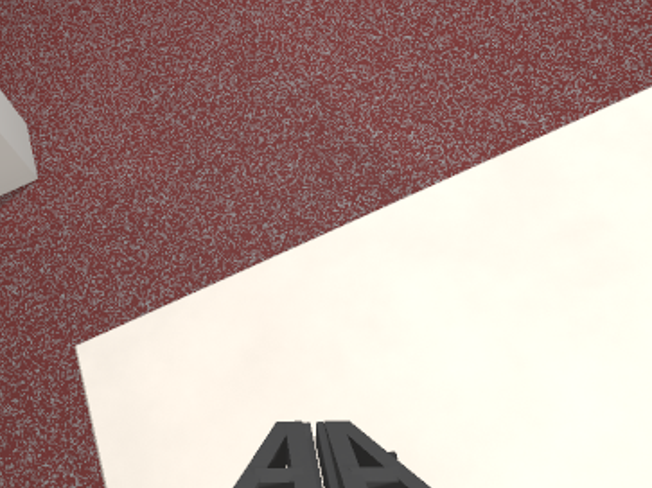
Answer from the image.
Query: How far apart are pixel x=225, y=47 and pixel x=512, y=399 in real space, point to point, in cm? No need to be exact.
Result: 170 centimetres.
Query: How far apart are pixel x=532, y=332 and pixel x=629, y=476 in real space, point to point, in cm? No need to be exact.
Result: 8 centimetres.
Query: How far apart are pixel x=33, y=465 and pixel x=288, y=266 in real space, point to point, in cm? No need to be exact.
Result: 109 centimetres.
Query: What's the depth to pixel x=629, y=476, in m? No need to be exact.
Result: 0.32 metres.
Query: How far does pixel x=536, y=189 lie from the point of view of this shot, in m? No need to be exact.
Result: 0.42 metres.
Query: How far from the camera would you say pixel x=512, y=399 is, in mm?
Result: 346 millimetres.
